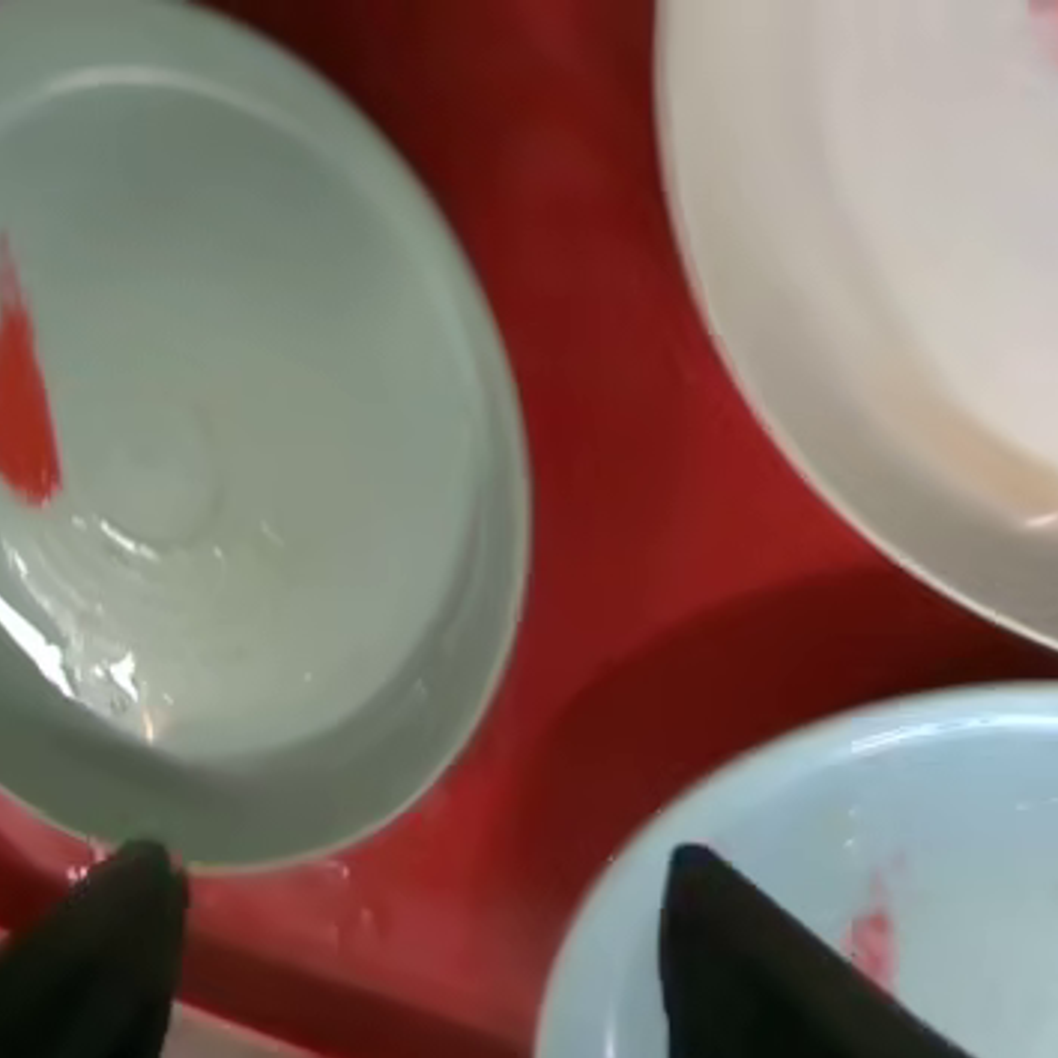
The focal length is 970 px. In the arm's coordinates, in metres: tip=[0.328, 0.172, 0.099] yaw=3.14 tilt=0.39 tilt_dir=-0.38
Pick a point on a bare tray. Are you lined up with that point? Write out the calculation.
Bare tray: at (664, 626)
Spot straight below the gripper: (609, 566)
Error right in the image ≈ 0.012 m
Error up in the image ≈ -0.011 m
Image right, in the arm's axes = (cos(yaw), sin(yaw)) = (cos(3.14), sin(3.14)) = (-1.000, 0.002)
Image up, in the arm's axes = (-sin(yaw), cos(yaw)) = (-0.002, -1.000)
Move = error right × image right + error up × image up = 0.012 × (-1.000, 0.002) + (-0.011) × (-0.002, -1.000) = (-0.012, 0.011) m
Target = tip + move = (0.328, 0.172) + (-0.012, 0.011) = (0.316, 0.183) m
Distance to move = √((-0.012)² + 0.011²) = 0.016 m
Lined up (within 0.02 m)? 0.016 < 0.02, so yes
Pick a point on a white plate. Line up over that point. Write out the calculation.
White plate: at (1020, 300)
Spot straight below the gripper: (609, 566)
Error right in the image ≈ 0.062 m
Error up in the image ≈ 0.052 m
Image right, in the arm's axes = (cos(yaw), sin(yaw)) = (cos(3.14), sin(3.14)) = (-1.000, 0.002)
Image up, in the arm's axes = (-sin(yaw), cos(yaw)) = (-0.002, -1.000)
Move = error right × image right + error up × image up = 0.062 × (-1.000, 0.002) + 0.052 × (-0.002, -1.000) = (-0.062, -0.052) m
Target = tip + move = (0.328, 0.172) + (-0.062, -0.052) = (0.266, 0.120) m
Distance to move = √((-0.062)² + (-0.052)²) = 0.081 m
Lined up before moving (within 0.02 m)? 0.081 ≥ 0.02, so no
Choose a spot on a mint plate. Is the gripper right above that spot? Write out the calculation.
Mint plate: at (183, 419)
Spot straight below the gripper: (609, 566)
Error right in the image ≈ -0.097 m
Error up in the image ≈ 0.023 m
Image right, in the arm's axes = (cos(yaw), sin(yaw)) = (cos(3.14), sin(3.14)) = (-1.000, 0.002)
Image up, in the arm's axes = (-sin(yaw), cos(yaw)) = (-0.002, -1.000)
Move = error right × image right + error up × image up = -0.097 × (-1.000, 0.002) + 0.023 × (-0.002, -1.000) = (0.097, -0.023) m
Target = tip + move = (0.328, 0.172) + (0.097, -0.023) = (0.425, 0.149) m
Distance to move = √(0.097² + (-0.023)²) = 0.100 m
Lined up (within 0.02 m)? 0.100 ≥ 0.02, so no
